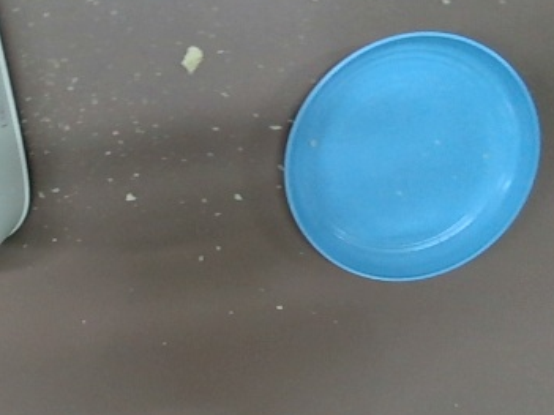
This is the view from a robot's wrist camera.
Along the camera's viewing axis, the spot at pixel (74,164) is 19.1 in out.
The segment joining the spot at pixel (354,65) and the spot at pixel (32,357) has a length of 14.8 in.
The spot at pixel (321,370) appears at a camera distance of 22.5 in.
